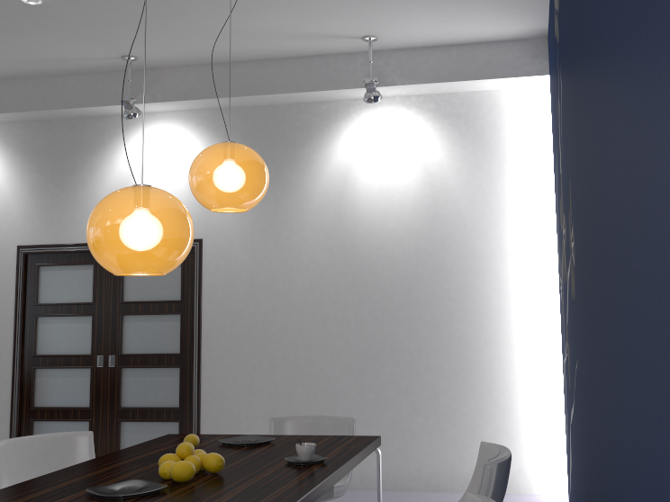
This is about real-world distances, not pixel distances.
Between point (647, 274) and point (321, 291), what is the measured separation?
17.6 ft

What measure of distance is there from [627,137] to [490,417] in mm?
5022

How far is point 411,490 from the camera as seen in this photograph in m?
6.34

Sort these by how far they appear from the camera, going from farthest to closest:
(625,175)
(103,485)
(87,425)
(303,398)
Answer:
(87,425), (303,398), (103,485), (625,175)

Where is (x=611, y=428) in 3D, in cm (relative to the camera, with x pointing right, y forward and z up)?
(73, 208, -47)

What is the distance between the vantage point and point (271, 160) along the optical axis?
6.84m

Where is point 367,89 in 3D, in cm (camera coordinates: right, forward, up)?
(25, 604, 123)

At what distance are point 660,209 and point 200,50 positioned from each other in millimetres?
5677

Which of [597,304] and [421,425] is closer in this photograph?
[597,304]

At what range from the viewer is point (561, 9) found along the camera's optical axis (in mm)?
3766

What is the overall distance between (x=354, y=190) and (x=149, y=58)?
1989 mm

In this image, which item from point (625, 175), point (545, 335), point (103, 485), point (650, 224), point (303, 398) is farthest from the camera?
point (303, 398)

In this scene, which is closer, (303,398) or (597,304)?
(597,304)

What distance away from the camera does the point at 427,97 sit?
655 cm

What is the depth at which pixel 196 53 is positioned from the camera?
645 centimetres

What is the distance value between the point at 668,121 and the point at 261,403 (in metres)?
5.92

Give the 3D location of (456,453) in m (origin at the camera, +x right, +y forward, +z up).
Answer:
(0.95, 6.28, -1.59)

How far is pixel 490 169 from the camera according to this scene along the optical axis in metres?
6.38

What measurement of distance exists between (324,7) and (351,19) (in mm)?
289

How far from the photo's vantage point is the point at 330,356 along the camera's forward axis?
658 cm

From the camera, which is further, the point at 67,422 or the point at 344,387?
the point at 67,422

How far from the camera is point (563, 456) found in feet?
19.9

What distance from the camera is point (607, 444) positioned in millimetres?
2244
